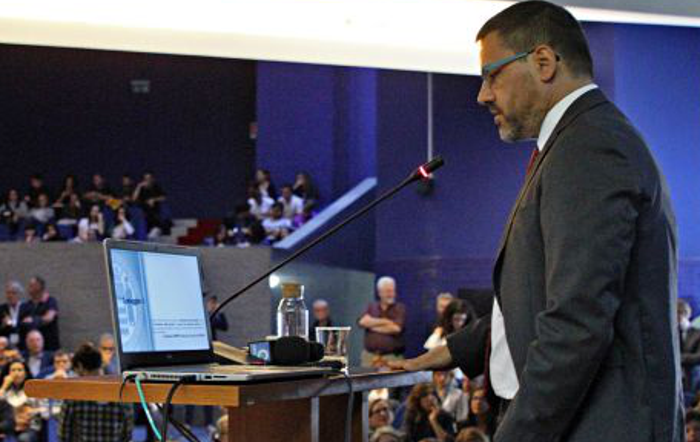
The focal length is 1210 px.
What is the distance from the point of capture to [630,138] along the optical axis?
186 centimetres

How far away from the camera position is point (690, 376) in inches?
340

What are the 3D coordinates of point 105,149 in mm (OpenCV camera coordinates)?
(-3369, -981, 16525)

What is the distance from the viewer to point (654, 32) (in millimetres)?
9869

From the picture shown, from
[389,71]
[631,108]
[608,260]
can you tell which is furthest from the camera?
[389,71]

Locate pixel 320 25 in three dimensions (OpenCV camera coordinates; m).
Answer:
(-0.20, -1.29, 7.92)

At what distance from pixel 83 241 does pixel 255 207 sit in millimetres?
2178

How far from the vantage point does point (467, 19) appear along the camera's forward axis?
316 inches

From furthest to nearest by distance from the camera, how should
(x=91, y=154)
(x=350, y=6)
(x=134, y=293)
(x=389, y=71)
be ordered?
(x=91, y=154) > (x=389, y=71) > (x=350, y=6) > (x=134, y=293)

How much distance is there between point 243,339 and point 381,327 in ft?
7.79

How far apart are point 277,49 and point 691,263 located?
398cm

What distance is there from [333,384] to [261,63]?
14466mm

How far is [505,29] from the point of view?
6.46ft

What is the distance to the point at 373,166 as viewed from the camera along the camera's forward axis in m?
14.9

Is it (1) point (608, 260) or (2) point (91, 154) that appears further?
(2) point (91, 154)

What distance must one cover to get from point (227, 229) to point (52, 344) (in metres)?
3.23

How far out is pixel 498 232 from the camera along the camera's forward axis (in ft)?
37.0

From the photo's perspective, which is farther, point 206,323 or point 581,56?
point 206,323

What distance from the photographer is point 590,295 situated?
1756 mm

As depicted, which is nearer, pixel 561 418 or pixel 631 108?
pixel 561 418

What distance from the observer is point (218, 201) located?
1684cm

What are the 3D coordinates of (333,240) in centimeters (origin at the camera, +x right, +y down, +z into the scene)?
(-17, 20, 1286)

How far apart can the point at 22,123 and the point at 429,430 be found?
35.9 ft
